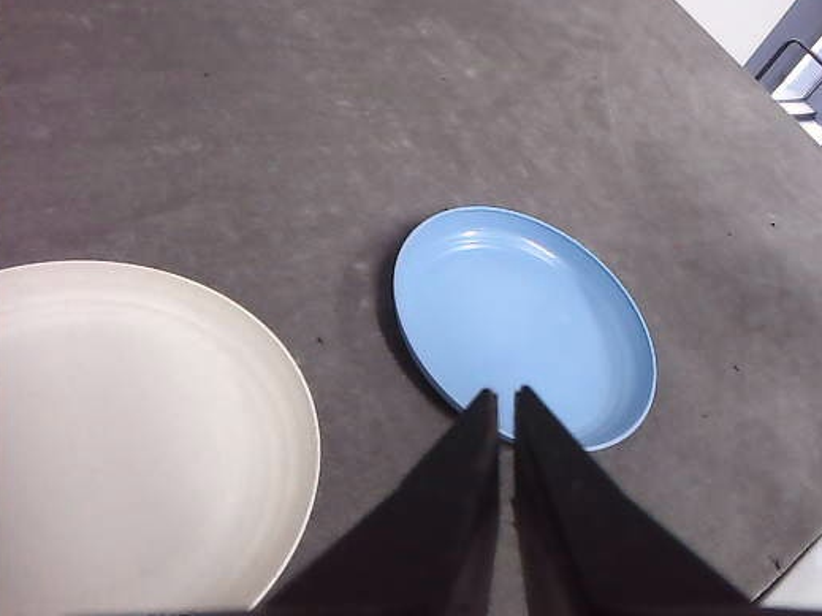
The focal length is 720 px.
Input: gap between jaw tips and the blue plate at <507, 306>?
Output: 15 in.
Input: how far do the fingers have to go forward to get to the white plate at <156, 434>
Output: Roughly 8 in ahead of the tips.
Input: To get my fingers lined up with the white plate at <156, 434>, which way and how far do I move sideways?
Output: 7 in left to line up with the white plate at <156, 434>.
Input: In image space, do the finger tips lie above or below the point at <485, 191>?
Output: The finger tips appear below the point at <485, 191> in the photo.
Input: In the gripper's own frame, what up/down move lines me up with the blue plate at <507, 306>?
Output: The TCP, moving up or down in gripper coordinates to center on the blue plate at <507, 306>, needs to go 6 in down.
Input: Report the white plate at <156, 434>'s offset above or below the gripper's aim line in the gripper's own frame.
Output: The up/down move of the end effector in its own frame that lines it up with the white plate at <156, 434> is 6 in down.
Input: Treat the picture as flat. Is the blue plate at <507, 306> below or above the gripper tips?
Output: In the picture, the blue plate at <507, 306> is above the gripper tips.
